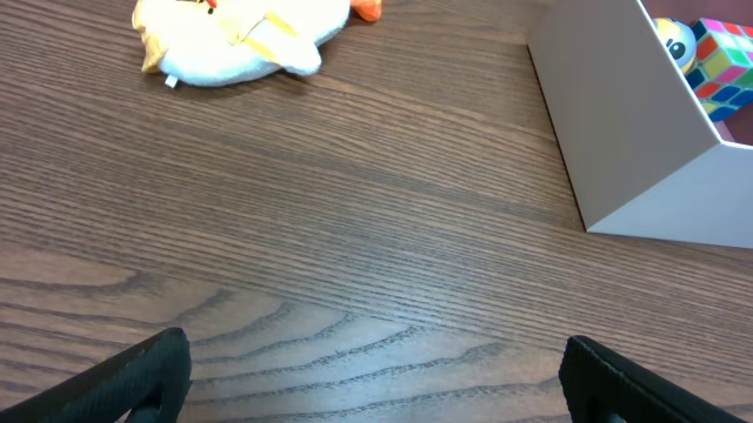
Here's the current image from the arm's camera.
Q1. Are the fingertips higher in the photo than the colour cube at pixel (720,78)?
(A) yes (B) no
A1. B

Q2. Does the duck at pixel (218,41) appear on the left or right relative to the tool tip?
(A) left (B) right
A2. A

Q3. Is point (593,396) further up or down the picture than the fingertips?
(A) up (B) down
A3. B

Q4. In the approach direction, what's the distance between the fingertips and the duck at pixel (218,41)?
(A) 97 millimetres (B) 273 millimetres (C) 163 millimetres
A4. C

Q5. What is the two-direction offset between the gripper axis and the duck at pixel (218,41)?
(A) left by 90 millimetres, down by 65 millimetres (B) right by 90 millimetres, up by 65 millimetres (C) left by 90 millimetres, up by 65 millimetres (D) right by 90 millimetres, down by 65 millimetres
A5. C

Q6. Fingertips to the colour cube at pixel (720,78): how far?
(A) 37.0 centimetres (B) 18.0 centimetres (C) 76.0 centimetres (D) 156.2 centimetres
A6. A

